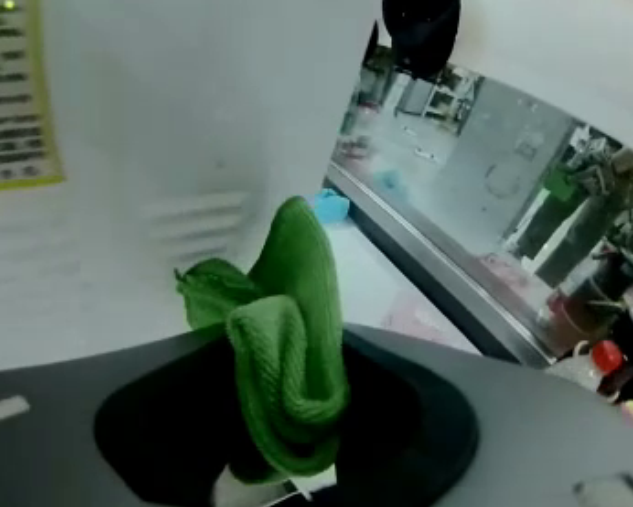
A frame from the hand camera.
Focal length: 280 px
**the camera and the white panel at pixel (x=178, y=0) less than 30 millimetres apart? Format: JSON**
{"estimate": false}

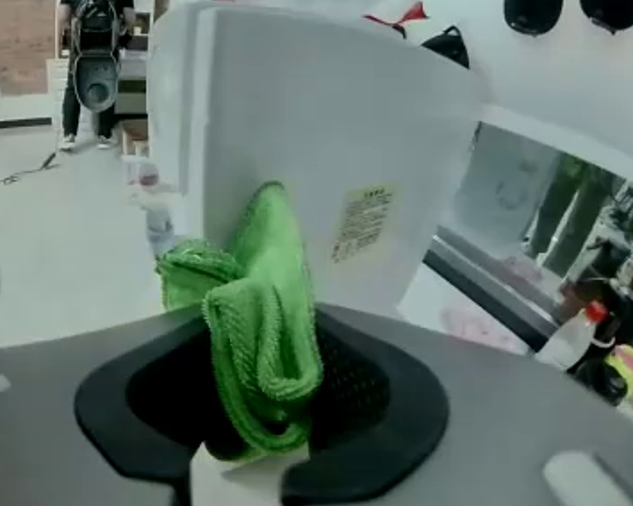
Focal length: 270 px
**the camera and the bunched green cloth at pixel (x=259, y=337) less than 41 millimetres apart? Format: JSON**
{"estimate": false}

